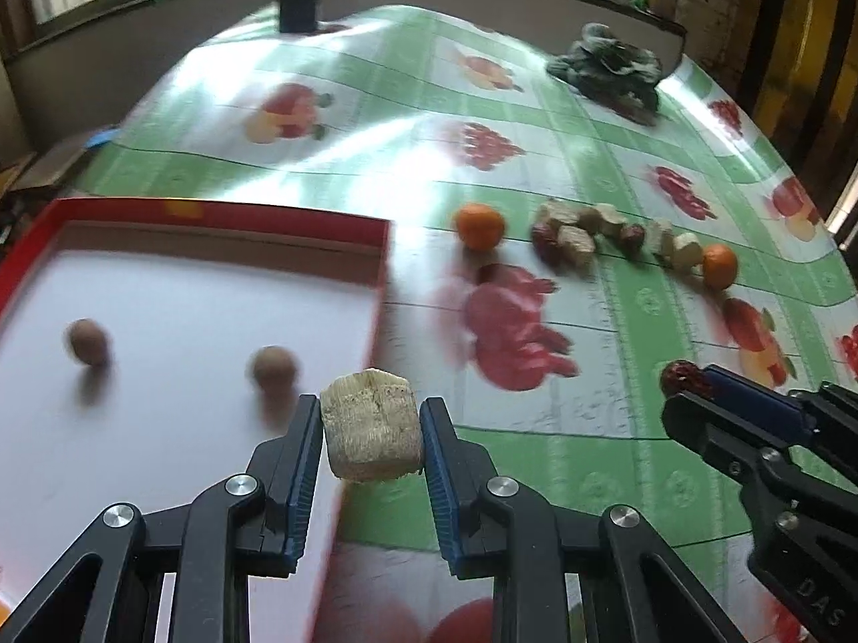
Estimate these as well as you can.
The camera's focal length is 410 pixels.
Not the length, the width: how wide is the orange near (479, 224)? ~1.2 in
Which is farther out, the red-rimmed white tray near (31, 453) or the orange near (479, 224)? The orange
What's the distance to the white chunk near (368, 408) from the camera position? ~4.2 in
